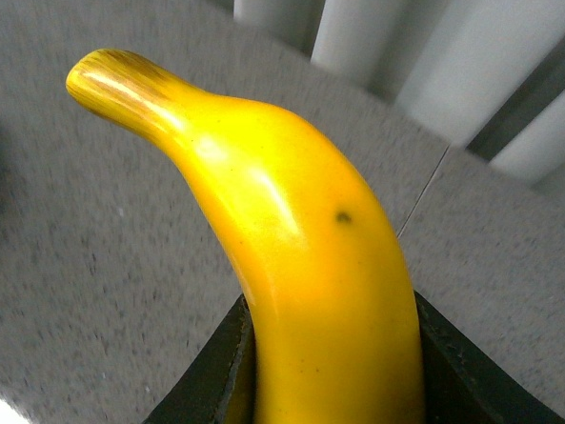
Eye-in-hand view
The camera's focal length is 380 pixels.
| far object the spot at pixel [402, 300] vs the spot at pixel [50, 272] | the spot at pixel [50, 272] |
| distance camera to the spot at pixel [240, 329] | 8.0 cm |
| closer to camera (the spot at pixel [353, 228] vs the spot at pixel [56, 277]) | the spot at pixel [353, 228] |
